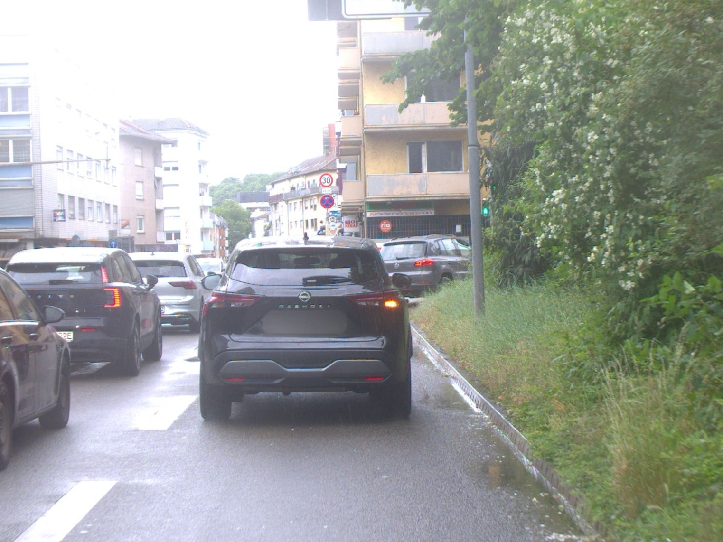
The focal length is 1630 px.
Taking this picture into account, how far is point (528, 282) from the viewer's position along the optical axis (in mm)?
24300

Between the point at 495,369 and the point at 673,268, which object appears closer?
the point at 673,268

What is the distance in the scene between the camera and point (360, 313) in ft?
42.9

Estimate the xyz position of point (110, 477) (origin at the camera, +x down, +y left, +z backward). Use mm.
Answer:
(1361, 1668, -10796)

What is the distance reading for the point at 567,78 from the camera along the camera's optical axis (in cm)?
1102

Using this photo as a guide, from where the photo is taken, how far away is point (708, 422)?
8637 millimetres

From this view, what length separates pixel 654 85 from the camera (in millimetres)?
9002

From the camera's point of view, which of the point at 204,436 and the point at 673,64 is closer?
the point at 673,64

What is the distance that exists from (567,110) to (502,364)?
16.7 ft

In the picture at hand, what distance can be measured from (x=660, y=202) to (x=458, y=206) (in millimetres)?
57072

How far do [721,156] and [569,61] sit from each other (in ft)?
6.76

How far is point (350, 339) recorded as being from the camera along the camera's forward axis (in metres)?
13.1

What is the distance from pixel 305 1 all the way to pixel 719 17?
2507 cm

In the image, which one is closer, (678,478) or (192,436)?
(678,478)

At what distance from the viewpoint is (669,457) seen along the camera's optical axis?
7.77 metres

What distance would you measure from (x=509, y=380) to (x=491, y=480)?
4579 millimetres

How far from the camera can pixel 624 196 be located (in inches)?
421

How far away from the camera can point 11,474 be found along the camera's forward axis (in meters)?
10.9

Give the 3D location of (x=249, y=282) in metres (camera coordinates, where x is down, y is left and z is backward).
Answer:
(0.10, 0.91, -13.19)

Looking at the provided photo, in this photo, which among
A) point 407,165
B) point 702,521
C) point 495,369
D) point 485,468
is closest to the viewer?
point 702,521

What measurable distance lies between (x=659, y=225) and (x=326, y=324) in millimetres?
3474

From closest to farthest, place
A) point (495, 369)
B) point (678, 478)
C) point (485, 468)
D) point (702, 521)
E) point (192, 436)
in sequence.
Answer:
point (702, 521) < point (678, 478) < point (485, 468) < point (192, 436) < point (495, 369)

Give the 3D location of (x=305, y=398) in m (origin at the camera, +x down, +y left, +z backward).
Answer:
(1.03, 0.45, -13.18)
